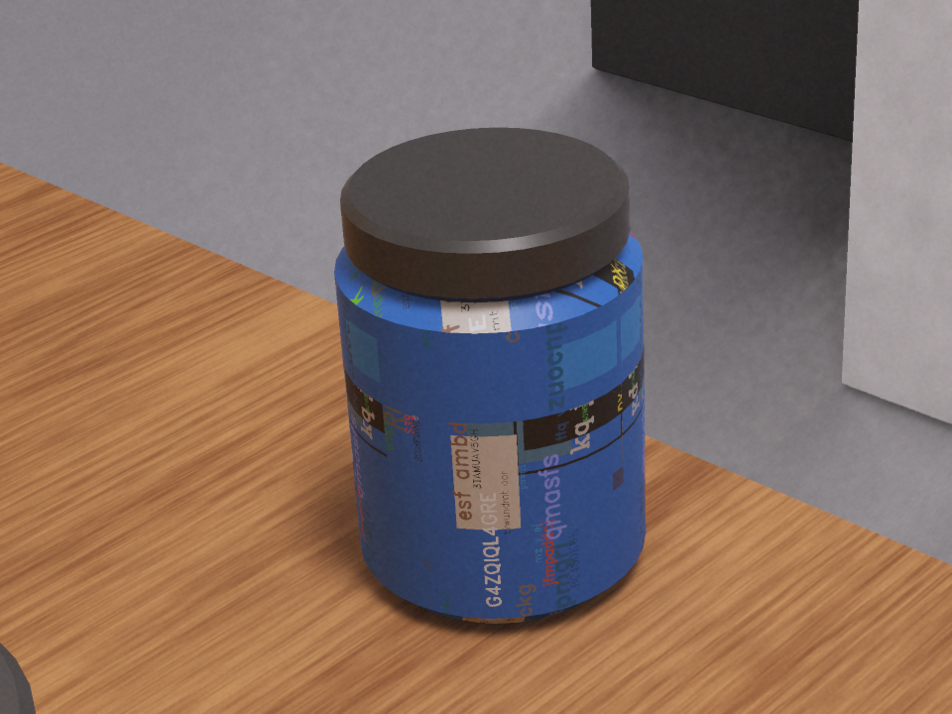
shallower of the surface at (834,707) and the surface at (869,495) ... The surface at (834,707)
the jar located at (494,371) depth from viewpoint ... 44 cm
the surface at (411,403) distance from viewpoint ... 45 cm
distant one of the surface at (314,79), the surface at (582,558) ... The surface at (314,79)
line length the jar located at (494,371) to the surface at (81,63) ... 258 cm
depth at the surface at (534,371) ... 44 cm
range to the surface at (81,63) ... 291 cm
